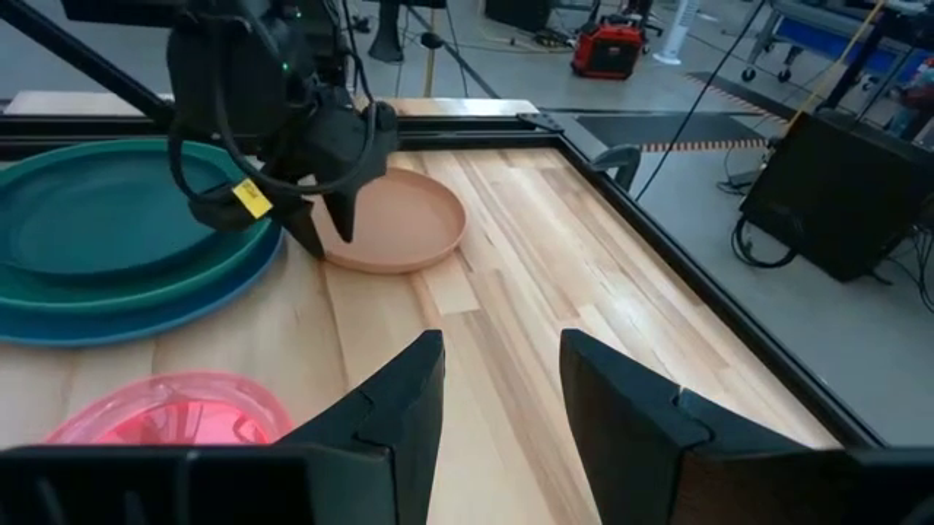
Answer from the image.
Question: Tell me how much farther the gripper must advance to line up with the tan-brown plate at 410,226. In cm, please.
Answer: around 42.0 cm

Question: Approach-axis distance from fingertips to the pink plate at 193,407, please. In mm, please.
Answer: around 178 mm

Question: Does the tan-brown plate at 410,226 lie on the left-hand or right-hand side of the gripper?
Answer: left

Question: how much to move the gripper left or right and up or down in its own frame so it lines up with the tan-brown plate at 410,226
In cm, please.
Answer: 7.2 cm to the left / 9.1 cm down

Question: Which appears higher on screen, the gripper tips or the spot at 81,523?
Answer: the gripper tips

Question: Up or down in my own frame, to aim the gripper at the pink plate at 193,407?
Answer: down

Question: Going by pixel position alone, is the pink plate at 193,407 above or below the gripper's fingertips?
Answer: below

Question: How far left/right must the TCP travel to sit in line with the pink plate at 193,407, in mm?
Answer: 202 mm to the left

